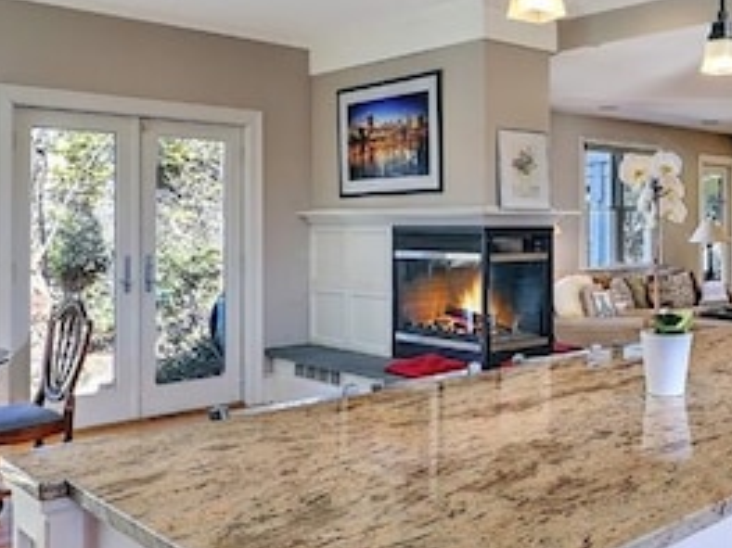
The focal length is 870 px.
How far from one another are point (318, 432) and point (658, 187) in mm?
4304

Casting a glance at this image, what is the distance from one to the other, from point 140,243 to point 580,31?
10.2 ft

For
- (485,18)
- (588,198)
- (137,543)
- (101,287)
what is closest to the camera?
(137,543)

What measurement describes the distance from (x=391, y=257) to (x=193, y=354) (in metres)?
1.48

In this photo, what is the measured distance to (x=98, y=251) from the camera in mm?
5846

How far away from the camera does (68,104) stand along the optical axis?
5614 mm

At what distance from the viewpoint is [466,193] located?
17.2ft

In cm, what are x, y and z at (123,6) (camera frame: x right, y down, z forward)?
(-143, -165, 567)

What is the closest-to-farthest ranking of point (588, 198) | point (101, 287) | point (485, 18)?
point (485, 18), point (101, 287), point (588, 198)

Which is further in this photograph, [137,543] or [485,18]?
[485,18]

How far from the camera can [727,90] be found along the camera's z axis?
6841mm

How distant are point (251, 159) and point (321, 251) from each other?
82cm

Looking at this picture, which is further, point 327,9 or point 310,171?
point 310,171

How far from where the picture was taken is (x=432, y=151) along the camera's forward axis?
5.46m

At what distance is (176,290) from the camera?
6.17 metres

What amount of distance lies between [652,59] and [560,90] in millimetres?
1401

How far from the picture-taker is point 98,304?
5.86 metres

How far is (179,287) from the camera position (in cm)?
618

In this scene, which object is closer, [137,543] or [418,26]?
[137,543]

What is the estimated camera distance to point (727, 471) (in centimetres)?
140

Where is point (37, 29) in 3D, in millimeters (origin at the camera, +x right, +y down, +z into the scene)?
(-1840, -1442, 5501)

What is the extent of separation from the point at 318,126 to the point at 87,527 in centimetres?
511

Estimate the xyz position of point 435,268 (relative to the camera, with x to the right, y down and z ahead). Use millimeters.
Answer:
(463, -41, 5561)
